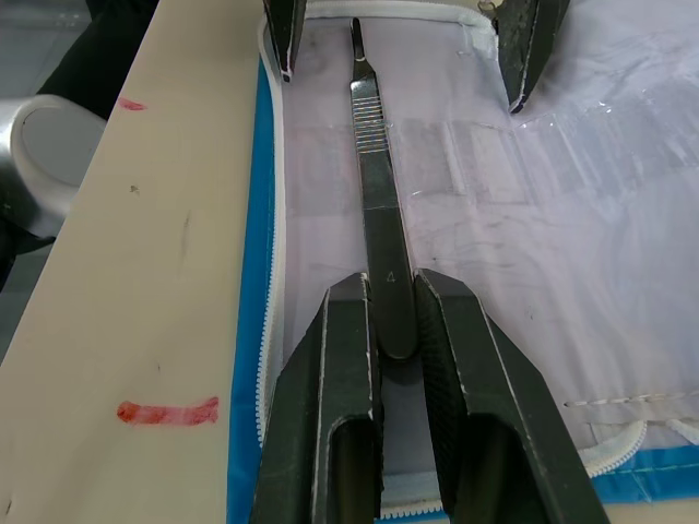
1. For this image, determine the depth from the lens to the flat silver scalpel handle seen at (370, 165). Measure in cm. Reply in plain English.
Approximately 11.3 cm.
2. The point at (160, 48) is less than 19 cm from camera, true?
yes
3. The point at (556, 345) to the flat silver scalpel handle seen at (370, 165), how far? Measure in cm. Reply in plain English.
Close to 6.2 cm.
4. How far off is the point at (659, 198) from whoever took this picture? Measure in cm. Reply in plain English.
The point at (659, 198) sits about 10.5 cm away.
